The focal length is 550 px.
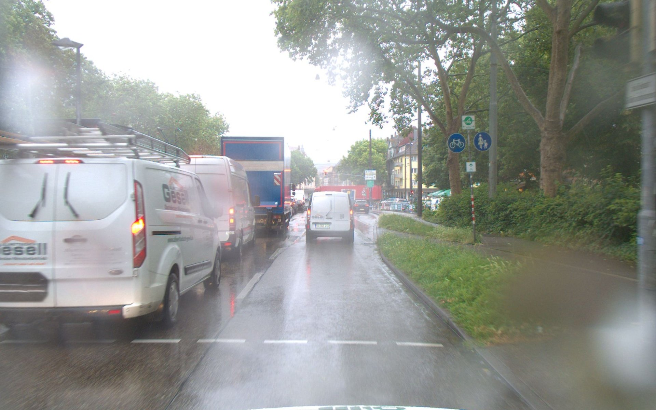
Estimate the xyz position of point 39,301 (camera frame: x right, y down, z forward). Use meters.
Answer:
(-3.03, 0.98, 5.68)

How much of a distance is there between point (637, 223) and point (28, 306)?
38.3 feet

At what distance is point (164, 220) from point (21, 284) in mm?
1627

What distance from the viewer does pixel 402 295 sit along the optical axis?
29.2 feet

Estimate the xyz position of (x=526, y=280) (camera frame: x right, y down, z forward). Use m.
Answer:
(2.76, 1.07, 7.88)

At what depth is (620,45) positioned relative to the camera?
4451 millimetres

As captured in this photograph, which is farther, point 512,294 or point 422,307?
point 422,307

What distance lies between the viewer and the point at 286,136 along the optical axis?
22.2 metres

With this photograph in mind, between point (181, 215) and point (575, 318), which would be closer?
point (575, 318)

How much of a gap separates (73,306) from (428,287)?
17.9 ft

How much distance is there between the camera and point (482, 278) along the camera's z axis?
814 centimetres

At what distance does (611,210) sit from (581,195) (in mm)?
4813

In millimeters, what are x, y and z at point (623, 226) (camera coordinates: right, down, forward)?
(7064, 566, 13462)

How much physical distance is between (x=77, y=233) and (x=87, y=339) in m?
1.04

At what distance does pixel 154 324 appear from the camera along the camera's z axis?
589 centimetres

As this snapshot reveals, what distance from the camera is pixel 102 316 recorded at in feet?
18.8

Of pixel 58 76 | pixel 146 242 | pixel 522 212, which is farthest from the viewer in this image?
pixel 58 76

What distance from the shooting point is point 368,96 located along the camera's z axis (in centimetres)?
3496

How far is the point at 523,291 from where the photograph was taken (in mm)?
7386

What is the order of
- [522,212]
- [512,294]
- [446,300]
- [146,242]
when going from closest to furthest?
[146,242], [512,294], [446,300], [522,212]

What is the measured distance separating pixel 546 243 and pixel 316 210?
7575mm

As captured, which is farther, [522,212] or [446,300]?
[522,212]

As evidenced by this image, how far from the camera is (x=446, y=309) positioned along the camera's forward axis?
24.5 feet
